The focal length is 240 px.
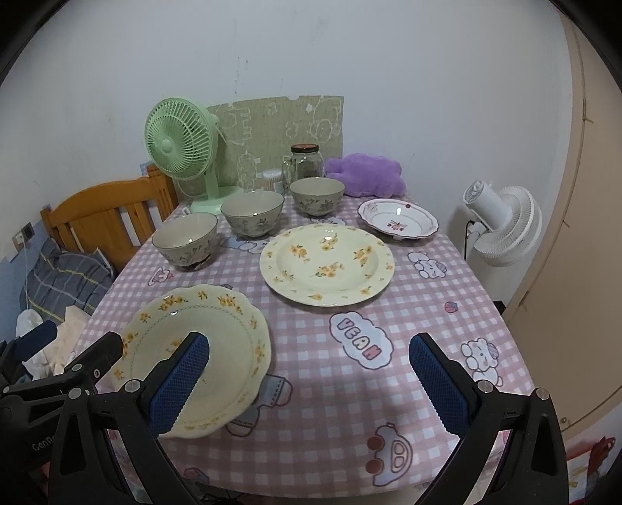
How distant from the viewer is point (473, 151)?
605mm

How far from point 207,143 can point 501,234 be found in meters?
0.823

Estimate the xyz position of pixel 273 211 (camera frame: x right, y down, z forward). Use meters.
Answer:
(-0.065, -0.098, 0.420)

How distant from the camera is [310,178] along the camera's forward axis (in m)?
0.558

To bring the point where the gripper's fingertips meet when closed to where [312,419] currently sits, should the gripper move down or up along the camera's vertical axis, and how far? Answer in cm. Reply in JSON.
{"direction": "down", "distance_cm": 11.8}

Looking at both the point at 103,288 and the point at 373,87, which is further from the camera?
the point at 103,288

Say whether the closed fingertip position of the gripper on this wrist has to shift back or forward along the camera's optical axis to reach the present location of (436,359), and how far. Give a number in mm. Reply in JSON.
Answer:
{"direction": "back", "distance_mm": 44}

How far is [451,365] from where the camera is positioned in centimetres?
7.8

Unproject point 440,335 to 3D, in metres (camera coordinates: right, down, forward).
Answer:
(0.175, 0.092, 0.276)

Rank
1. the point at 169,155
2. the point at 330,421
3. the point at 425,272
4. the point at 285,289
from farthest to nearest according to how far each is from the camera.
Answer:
the point at 169,155 → the point at 425,272 → the point at 285,289 → the point at 330,421

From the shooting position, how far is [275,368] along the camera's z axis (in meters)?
0.255

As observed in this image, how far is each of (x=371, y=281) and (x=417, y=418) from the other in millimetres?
188

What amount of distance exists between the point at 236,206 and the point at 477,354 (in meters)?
0.502

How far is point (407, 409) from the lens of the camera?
205 millimetres

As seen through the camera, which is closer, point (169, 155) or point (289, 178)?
point (169, 155)

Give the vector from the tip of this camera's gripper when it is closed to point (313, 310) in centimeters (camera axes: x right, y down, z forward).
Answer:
(0.5, 2.4, 19.5)

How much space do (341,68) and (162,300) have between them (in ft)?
2.248

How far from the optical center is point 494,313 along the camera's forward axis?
0.291 m

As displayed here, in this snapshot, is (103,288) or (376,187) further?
(103,288)

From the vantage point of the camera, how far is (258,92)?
1.731 ft

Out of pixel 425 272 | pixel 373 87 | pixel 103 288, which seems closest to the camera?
pixel 425 272

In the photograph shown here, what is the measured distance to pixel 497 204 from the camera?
524 millimetres

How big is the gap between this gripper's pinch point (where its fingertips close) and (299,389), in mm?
143

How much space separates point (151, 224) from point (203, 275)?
0.581 meters

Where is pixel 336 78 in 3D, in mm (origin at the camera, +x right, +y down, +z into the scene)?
(75, -515, 505)

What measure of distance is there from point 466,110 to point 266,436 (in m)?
0.925

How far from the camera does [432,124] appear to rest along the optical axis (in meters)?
0.570
